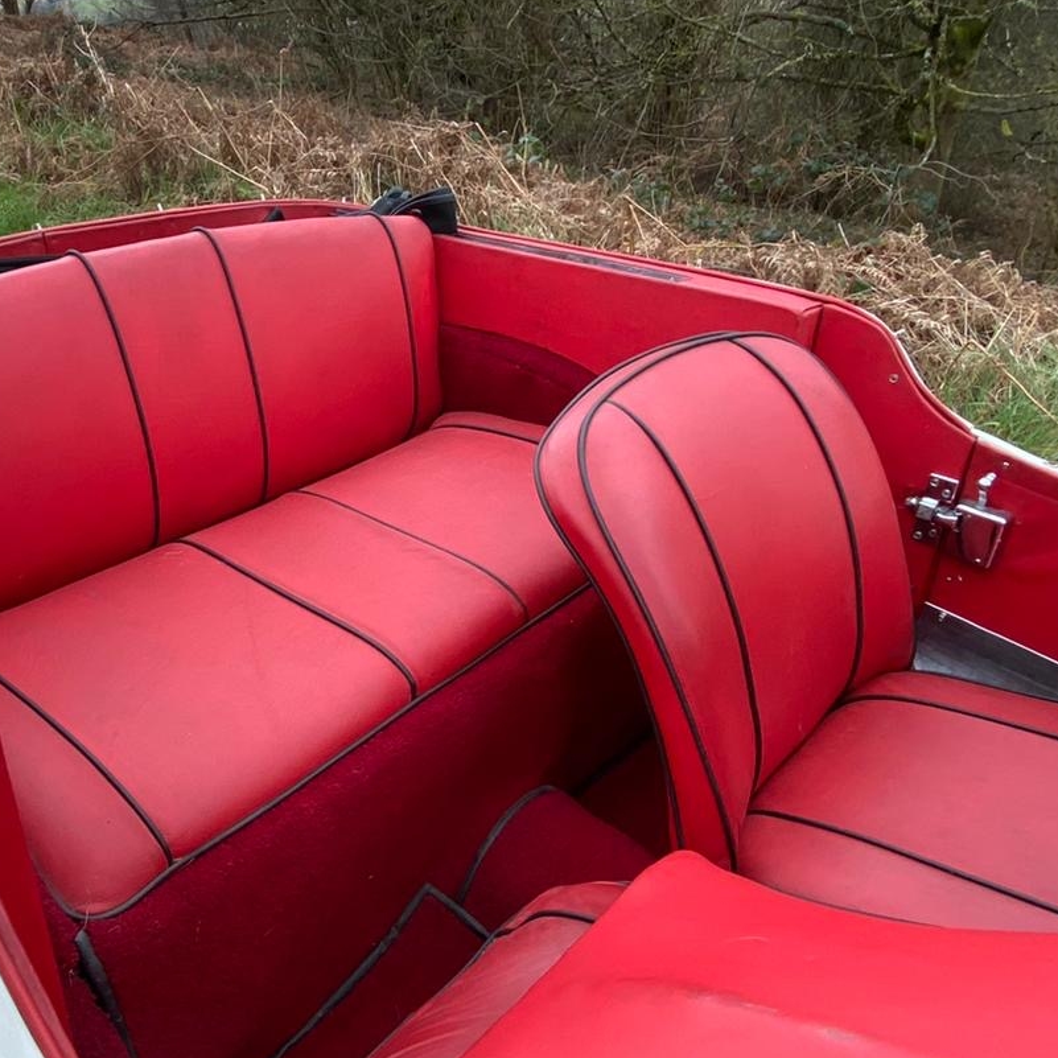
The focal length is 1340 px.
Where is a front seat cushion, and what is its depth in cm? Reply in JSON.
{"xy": [1015, 816], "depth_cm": 114.5}
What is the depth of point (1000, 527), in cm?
139.7
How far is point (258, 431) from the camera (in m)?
1.648
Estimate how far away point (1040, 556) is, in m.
1.385
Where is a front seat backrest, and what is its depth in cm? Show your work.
Pixel: (732, 554)
Endpoints: (698, 338), (732, 863)
Apparent size = sqrt((732 - 698)^2 + (863 - 338)^2) = 526 px
Real size: about 46.0 cm
Distance = focal length * real size / apparent size = 1340 * 46.0 / 526 = 117.2 cm
